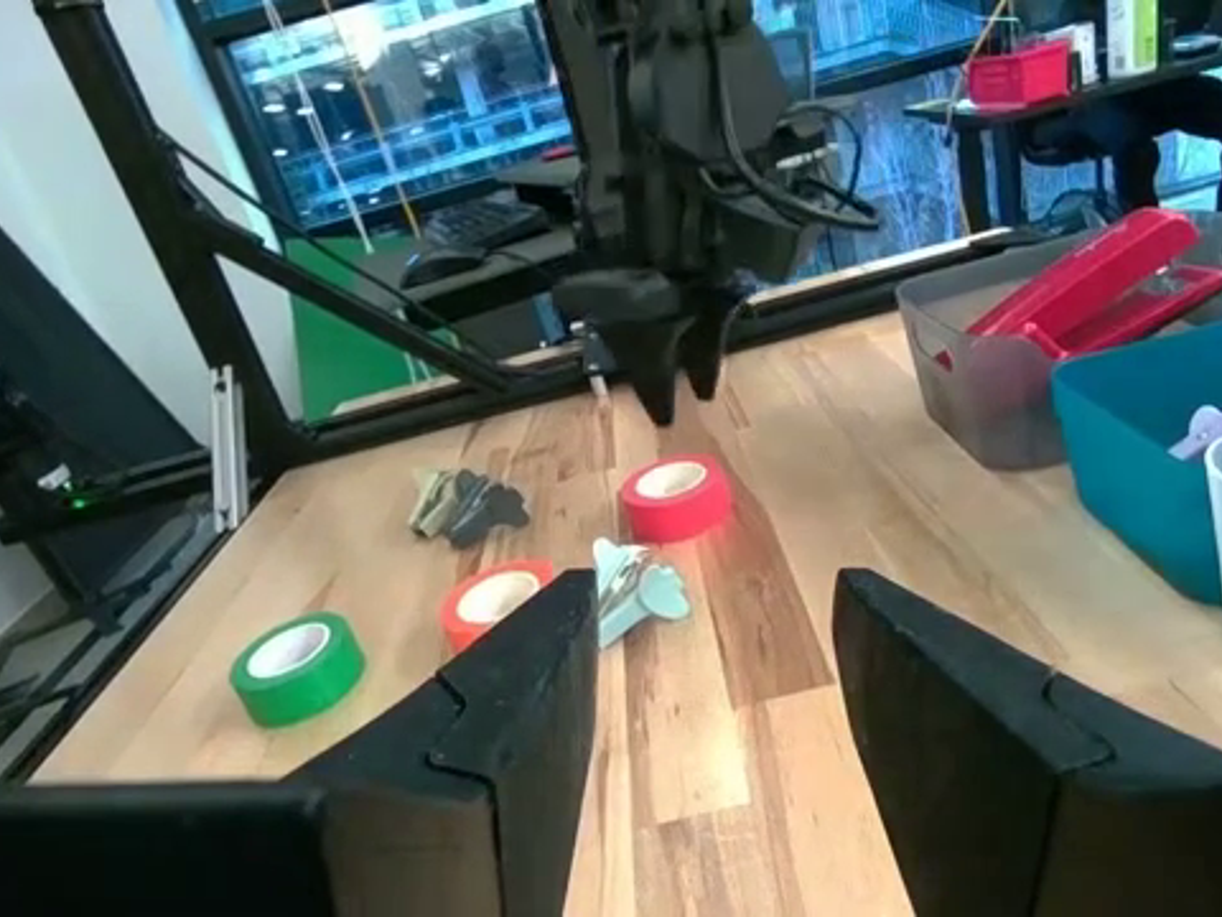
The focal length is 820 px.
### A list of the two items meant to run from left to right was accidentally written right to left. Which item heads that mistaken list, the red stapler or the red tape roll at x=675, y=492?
the red stapler

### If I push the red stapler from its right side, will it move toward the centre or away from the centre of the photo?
toward the centre

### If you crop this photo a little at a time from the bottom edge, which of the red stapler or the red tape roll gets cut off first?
the red tape roll

